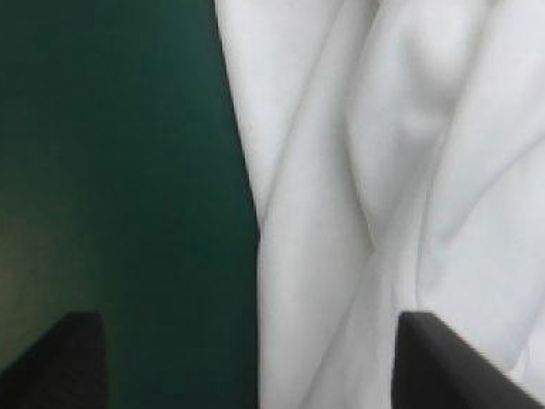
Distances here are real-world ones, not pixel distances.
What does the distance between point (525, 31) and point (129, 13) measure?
12.4 centimetres

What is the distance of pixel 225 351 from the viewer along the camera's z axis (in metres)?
0.242

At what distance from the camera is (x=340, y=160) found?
0.770 feet

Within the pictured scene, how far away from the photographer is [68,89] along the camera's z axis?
233mm

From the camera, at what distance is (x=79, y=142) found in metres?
0.235

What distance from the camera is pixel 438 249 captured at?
19.8cm

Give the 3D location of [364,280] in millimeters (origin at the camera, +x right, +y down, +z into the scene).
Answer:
(28, 23, 213)

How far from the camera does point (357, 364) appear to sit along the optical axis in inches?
8.08

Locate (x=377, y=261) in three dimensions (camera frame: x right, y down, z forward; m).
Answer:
(0.031, 0.017, 0.211)

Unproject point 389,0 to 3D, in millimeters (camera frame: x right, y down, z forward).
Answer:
(34, -60, 204)

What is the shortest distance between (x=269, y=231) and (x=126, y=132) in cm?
5.9

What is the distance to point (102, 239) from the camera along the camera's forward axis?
0.238 meters

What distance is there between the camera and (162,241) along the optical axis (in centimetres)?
23.8

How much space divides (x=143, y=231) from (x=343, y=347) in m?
0.078

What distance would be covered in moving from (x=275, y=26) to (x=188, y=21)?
0.029 meters

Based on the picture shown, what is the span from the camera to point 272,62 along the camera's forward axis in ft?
0.755

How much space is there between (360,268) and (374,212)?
2.2 cm

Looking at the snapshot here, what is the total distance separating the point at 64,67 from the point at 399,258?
0.415 feet
